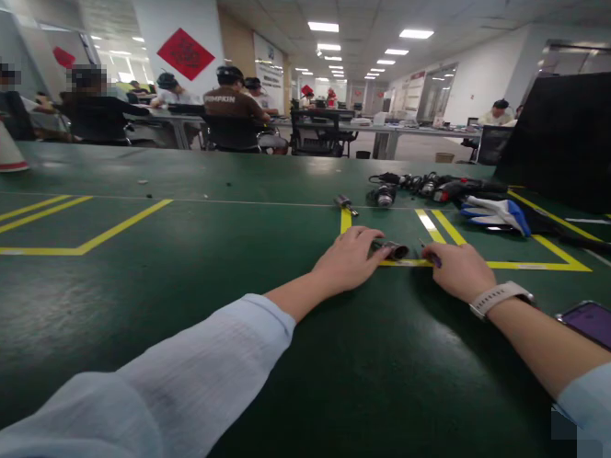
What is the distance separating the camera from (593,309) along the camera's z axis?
0.311m

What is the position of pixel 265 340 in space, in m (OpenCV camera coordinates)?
(-0.032, 0.126, 0.259)

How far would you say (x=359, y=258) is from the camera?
0.347 metres

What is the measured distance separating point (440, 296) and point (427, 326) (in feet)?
0.197

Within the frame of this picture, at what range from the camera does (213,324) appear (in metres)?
0.257

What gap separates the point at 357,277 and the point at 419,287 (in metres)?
0.092

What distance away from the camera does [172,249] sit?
1.385 m

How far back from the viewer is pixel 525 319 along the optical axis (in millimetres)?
256

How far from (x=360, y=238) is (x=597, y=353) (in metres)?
0.269

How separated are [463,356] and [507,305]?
8.1cm

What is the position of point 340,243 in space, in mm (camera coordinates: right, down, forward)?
(50, 25, 388)

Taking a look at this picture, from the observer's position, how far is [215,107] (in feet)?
8.323

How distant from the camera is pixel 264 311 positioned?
27.7cm

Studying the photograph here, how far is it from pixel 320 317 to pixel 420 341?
11.2 centimetres

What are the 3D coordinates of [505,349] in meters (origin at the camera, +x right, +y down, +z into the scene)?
(0.199, 0.158, 0.264)

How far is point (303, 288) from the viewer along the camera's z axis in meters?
0.316

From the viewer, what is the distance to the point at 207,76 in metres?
5.621
